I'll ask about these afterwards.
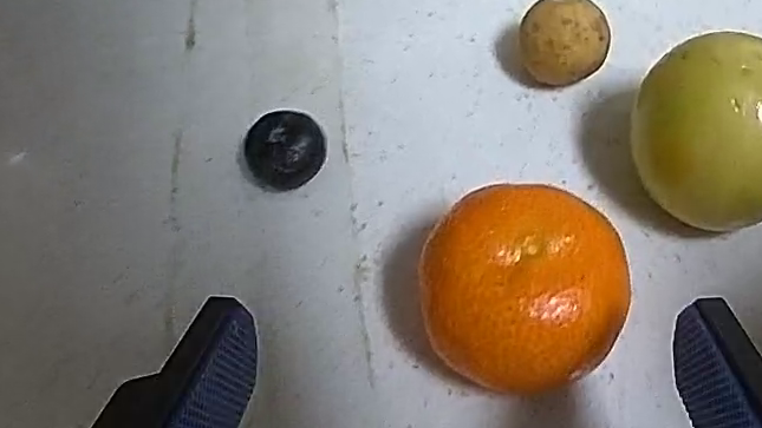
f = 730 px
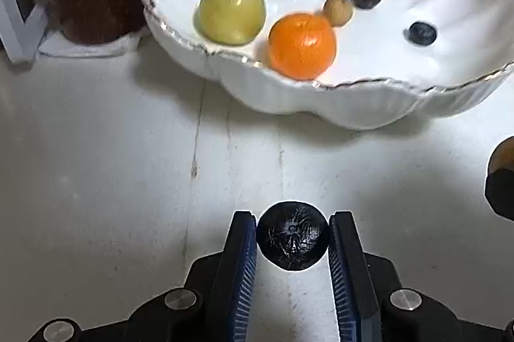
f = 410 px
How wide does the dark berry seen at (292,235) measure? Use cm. 2.2
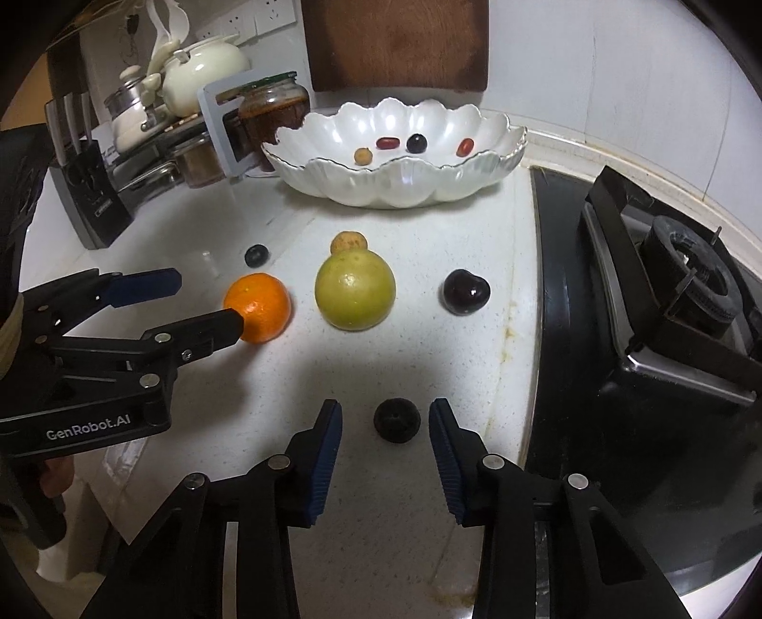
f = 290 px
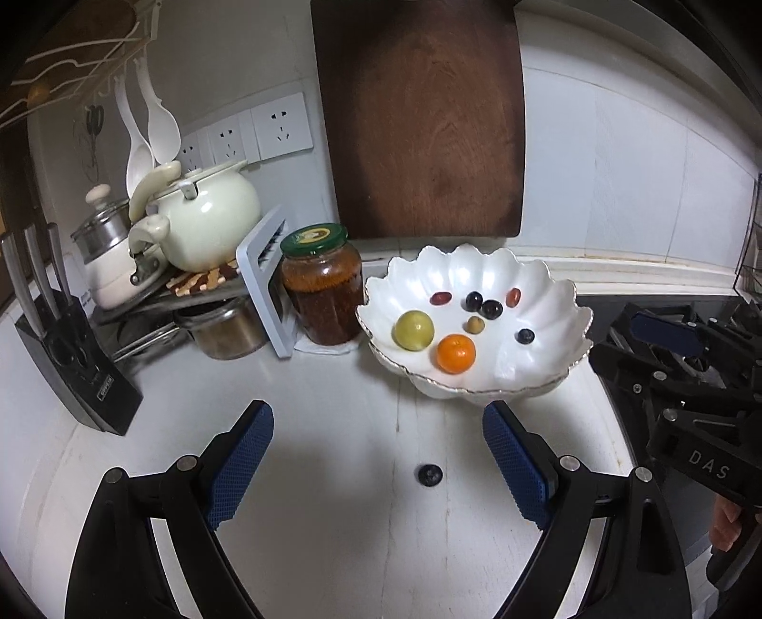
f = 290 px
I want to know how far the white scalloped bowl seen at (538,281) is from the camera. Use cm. 37.6
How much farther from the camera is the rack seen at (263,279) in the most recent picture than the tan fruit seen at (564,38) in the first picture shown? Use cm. 11.6
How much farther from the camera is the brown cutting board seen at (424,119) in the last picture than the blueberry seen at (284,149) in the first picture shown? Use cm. 12.2
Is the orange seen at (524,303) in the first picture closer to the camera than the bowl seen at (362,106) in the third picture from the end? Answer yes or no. yes
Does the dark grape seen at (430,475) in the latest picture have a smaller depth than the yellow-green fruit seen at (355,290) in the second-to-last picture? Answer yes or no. no
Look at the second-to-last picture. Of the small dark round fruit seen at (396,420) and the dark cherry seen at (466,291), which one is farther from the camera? dark cherry
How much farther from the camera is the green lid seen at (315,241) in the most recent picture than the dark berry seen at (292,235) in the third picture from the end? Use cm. 20.2
